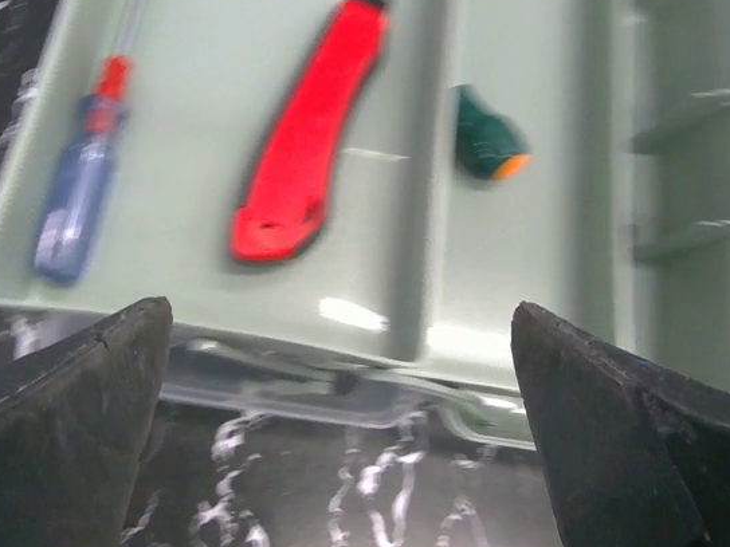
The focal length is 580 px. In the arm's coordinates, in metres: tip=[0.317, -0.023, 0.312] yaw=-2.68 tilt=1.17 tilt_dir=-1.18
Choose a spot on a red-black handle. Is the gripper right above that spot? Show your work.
Red-black handle: at (277, 221)
Spot straight below the gripper: (307, 347)
Error right in the picture: about -0.013 m
Error up in the picture: about 0.052 m
Picture right, in the arm's axes = (cos(yaw), sin(yaw)) = (cos(-2.68), sin(-2.68)) = (-0.895, -0.445)
Picture up, in the arm's axes = (-sin(yaw), cos(yaw)) = (0.445, -0.895)
Move = error right * picture right + error up * picture up = -0.013 * (-0.895, -0.445) + 0.052 * (0.445, -0.895) = (0.035, -0.041) m
New position = tip + move = (0.317, -0.023) + (0.035, -0.041) = (0.352, -0.064) m
Distance to move = sqrt(0.035^2 + (-0.041)^2) = 0.054 m
Lined up (within 0.02 m)? 0.054 >= 0.02, so no
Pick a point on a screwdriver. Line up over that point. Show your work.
Screwdriver: at (87, 164)
Spot straight below the gripper: (307, 347)
Error right in the picture: about -0.095 m
Error up in the picture: about 0.077 m
Picture right, in the arm's axes = (cos(yaw), sin(yaw)) = (cos(-2.68), sin(-2.68)) = (-0.895, -0.445)
Picture up, in the arm's axes = (-sin(yaw), cos(yaw)) = (0.445, -0.895)
Move = error right * picture right + error up * picture up = -0.095 * (-0.895, -0.445) + 0.077 * (0.445, -0.895) = (0.119, -0.027) m
New position = tip + move = (0.317, -0.023) + (0.119, -0.027) = (0.436, -0.050) m
Distance to move = sqrt(0.119^2 + (-0.027)^2) = 0.122 m
Lined up before the move (within 0.02 m)? 0.122 >= 0.02, so no
